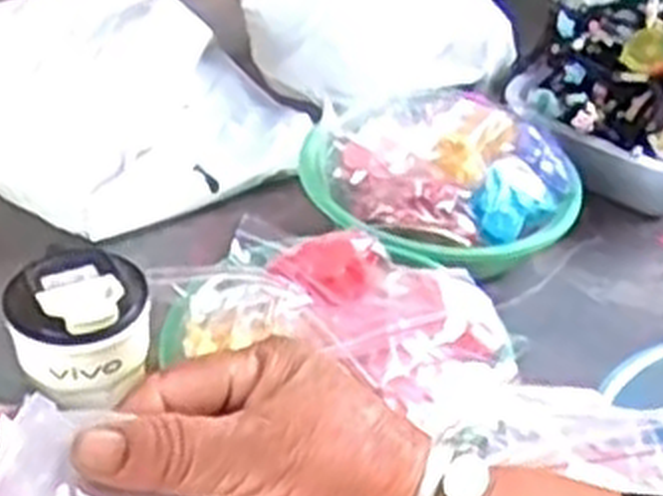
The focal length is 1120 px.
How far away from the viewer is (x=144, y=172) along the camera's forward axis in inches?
40.81

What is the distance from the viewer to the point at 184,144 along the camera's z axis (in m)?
1.058

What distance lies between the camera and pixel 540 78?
1129 millimetres

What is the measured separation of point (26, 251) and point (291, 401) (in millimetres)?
678

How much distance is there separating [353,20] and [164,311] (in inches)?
18.34

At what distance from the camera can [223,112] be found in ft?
3.703

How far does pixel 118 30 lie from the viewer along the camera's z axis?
1157 mm

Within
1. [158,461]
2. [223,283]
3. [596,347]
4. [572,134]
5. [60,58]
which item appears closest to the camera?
[158,461]

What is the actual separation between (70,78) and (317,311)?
477mm

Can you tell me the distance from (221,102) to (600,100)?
1.218ft

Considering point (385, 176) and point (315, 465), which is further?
point (385, 176)

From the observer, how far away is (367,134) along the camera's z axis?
1.007 m

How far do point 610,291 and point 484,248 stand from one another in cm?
15.2

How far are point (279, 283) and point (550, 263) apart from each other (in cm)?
30.1

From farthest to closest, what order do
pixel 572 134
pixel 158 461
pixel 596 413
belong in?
1. pixel 572 134
2. pixel 596 413
3. pixel 158 461

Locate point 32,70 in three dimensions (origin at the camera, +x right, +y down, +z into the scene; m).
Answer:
(-0.288, -0.171, 1.118)

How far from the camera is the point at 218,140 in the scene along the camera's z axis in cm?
107.8

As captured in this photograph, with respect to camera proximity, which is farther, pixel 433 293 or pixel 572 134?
pixel 572 134

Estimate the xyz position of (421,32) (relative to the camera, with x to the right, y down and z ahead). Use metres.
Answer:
(0.090, -0.214, 1.129)

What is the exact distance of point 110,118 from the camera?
1.085 metres

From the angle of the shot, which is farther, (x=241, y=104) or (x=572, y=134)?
(x=241, y=104)

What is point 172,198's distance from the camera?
1022 millimetres

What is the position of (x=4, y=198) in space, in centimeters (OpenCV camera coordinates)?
(-29.0, -4.4, 102.5)
